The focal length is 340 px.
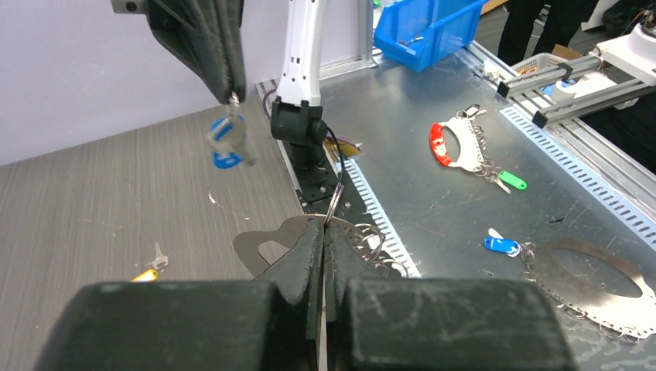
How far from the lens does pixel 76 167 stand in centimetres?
71.2

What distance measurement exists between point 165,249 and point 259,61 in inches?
18.98

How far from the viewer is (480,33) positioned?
2454mm

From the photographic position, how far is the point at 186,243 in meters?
0.568

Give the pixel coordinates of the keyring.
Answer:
[267,246]

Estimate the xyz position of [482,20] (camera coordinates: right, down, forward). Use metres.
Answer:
(1.203, -1.302, 2.577)

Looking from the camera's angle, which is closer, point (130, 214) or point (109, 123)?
point (130, 214)

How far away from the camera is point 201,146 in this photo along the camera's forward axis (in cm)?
71.9

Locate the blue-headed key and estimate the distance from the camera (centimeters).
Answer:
(227, 143), 19.4 centimeters

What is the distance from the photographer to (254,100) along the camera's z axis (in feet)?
2.658

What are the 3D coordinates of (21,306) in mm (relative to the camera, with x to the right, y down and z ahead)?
(-481, 186, 519)

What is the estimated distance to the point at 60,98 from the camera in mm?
700

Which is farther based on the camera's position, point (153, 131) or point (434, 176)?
point (153, 131)

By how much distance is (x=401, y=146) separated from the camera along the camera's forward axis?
2.185 feet

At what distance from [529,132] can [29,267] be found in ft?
3.107

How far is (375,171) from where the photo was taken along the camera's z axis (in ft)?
2.070

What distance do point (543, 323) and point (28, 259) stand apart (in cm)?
77.2

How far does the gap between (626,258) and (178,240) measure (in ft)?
2.298

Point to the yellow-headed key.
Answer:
(147, 274)

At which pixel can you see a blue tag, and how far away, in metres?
(503, 245), 0.508 metres

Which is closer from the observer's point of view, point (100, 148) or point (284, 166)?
point (284, 166)
